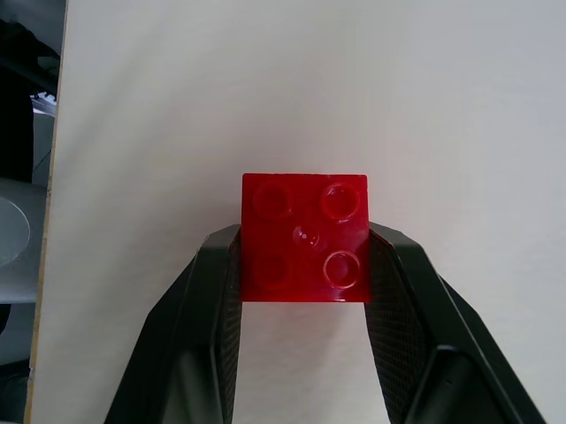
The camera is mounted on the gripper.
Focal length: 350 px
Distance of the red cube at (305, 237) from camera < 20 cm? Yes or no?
yes
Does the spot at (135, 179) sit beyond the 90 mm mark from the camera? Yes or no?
yes
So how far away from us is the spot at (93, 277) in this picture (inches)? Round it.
approximately 4 in
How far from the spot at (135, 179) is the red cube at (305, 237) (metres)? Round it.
approximately 0.07 m
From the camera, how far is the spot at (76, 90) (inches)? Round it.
approximately 5 in
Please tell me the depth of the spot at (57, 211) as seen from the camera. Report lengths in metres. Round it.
approximately 0.12 m
